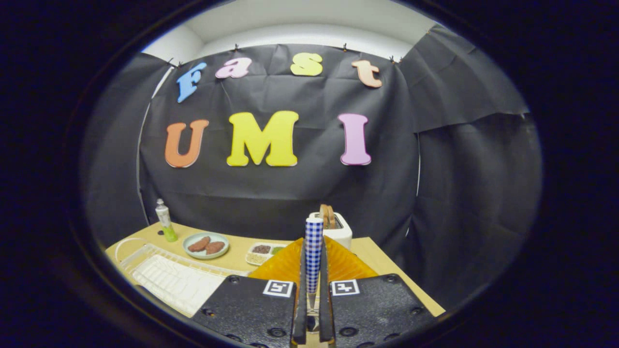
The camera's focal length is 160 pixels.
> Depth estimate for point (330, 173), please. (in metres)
about 0.754 metres
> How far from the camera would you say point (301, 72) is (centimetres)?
about 69.7 centimetres
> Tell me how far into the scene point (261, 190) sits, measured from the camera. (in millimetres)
about 712 millimetres
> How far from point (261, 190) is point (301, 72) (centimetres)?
about 79.0 centimetres
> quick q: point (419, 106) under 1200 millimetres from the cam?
yes
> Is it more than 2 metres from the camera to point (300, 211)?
no
